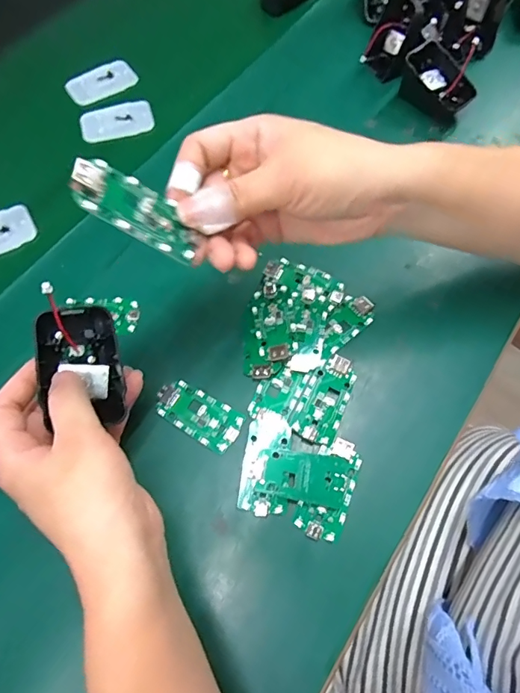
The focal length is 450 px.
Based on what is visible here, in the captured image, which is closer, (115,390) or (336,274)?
(115,390)

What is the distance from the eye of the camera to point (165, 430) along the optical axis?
31.3 cm

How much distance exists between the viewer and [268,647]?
26.3 cm

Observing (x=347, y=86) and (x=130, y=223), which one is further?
(x=347, y=86)

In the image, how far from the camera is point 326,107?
0.46m

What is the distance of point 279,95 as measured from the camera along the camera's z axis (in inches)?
17.62

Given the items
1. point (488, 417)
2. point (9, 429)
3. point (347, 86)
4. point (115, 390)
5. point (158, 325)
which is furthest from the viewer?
point (488, 417)

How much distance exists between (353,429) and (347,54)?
396 millimetres

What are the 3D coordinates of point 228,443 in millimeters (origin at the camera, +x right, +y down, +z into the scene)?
(-22, 67, 310)

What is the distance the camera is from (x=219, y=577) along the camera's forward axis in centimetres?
27.7

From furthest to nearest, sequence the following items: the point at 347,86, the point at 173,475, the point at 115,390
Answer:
the point at 347,86
the point at 173,475
the point at 115,390

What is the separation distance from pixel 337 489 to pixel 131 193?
21.4 cm

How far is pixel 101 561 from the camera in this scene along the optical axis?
199 mm

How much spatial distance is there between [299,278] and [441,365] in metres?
0.13

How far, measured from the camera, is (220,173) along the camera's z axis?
249 millimetres

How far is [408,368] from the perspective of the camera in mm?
339

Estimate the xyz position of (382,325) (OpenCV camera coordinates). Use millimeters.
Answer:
(95, -16, 347)

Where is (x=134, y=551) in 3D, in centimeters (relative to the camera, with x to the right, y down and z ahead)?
(-5.6, 9.2, 20.1)

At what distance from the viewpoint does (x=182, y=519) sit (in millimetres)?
290

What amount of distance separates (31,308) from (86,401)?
5.88 inches

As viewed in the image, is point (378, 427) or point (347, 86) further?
point (347, 86)

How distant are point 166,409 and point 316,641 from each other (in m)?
0.17

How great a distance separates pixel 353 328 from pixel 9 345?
25.9cm
